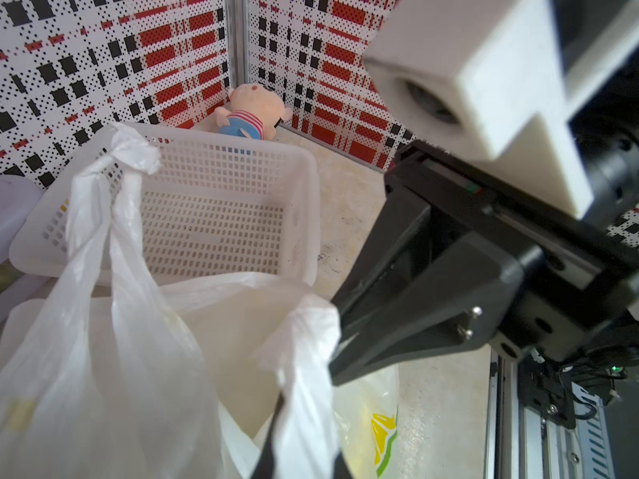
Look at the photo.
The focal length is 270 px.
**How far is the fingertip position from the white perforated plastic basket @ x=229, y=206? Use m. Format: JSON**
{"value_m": 0.440}

